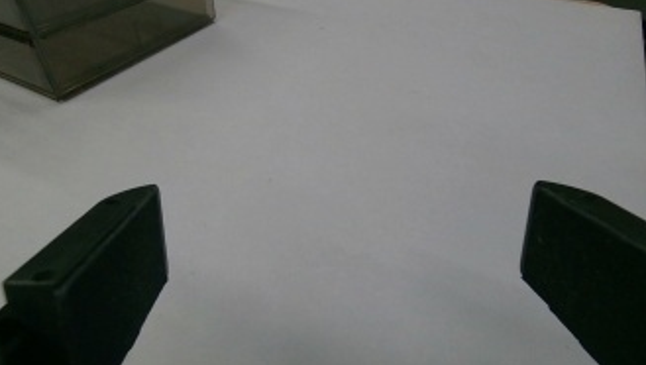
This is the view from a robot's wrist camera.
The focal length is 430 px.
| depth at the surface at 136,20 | 25.0cm. |
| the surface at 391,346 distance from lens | 13.3cm. |
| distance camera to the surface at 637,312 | 6.9cm. |
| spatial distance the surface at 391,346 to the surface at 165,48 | 23.7cm. |
